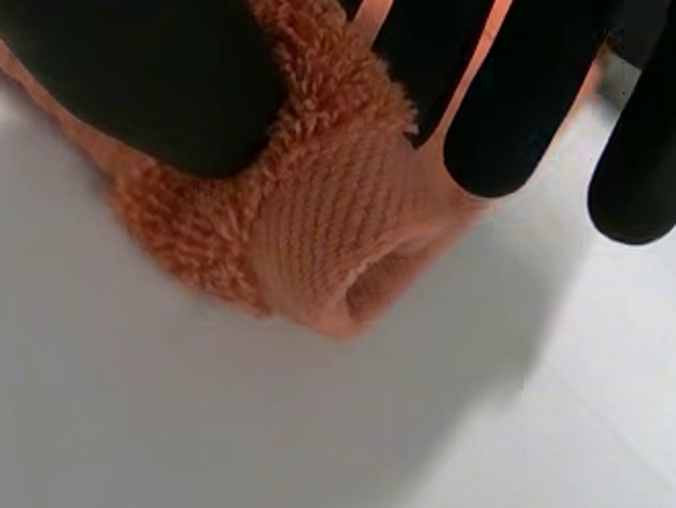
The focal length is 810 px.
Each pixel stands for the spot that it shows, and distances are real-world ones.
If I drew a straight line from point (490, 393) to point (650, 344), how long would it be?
Approximately 0.054 metres.
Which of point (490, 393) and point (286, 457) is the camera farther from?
It's point (490, 393).
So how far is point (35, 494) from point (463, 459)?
0.068 metres
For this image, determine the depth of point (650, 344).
It's 0.183 metres away.
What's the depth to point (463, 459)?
0.139 metres from the camera.
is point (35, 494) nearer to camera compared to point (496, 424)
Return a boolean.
True
